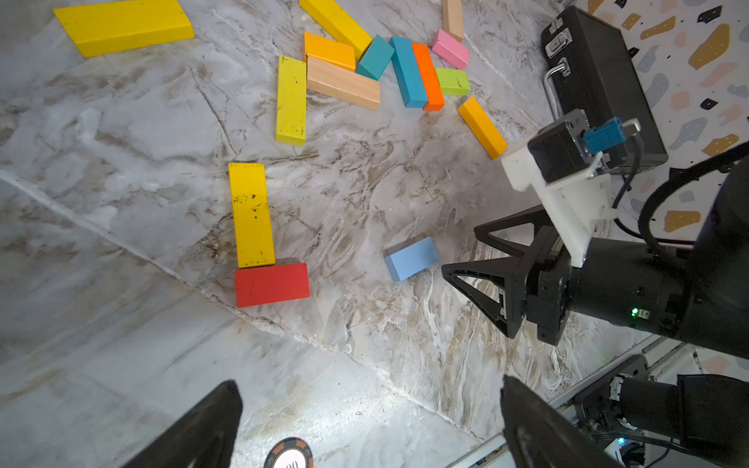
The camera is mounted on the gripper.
remaining gripper advance to the short blue block at x=417, y=257: 8 inches
the light blue block at x=373, y=64 from gripper fingertips: 14 inches
Cam-frame end effector up/down to face the yellow block at x=115, y=26: Up
end effector approach distance the yellow block at x=115, y=26: 8 inches
